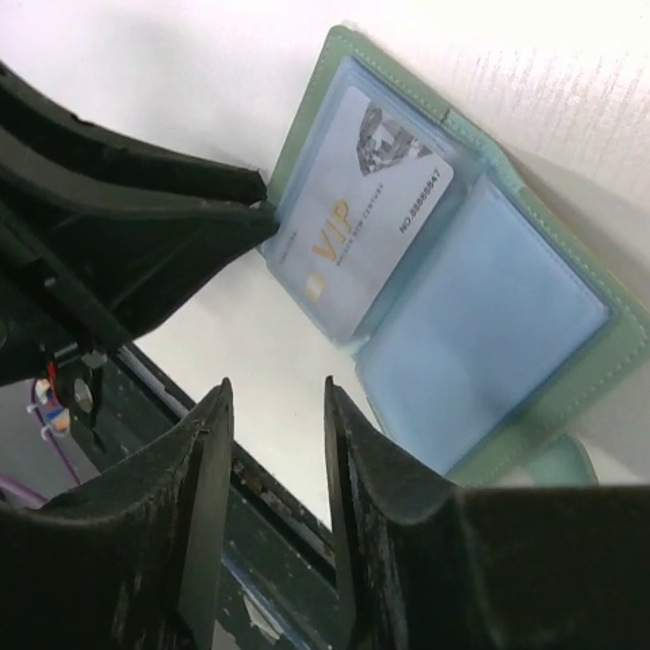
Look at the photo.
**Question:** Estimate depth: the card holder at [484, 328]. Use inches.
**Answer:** 6.8 in

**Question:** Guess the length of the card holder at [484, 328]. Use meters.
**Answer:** 0.156 m

